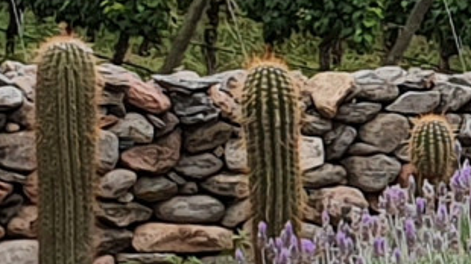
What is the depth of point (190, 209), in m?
9.555
